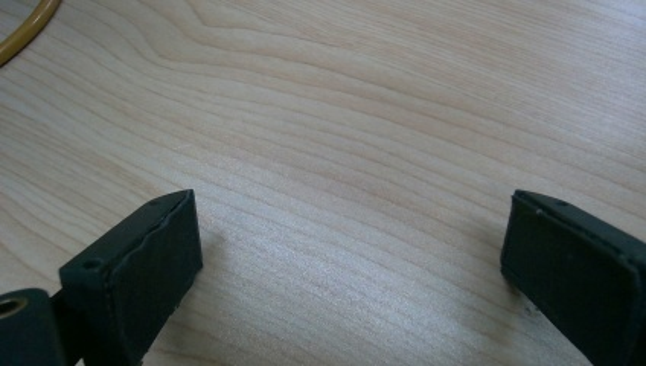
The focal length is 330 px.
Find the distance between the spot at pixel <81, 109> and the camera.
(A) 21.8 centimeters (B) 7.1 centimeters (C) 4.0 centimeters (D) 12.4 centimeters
D
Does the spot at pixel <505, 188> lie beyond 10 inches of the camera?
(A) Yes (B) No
B
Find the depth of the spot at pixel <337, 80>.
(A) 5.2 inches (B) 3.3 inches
A
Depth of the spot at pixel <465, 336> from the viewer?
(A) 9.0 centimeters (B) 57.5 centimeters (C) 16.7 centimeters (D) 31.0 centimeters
A
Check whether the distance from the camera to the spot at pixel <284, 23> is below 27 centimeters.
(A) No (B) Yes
B
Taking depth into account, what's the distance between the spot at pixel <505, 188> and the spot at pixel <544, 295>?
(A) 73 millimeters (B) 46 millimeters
B
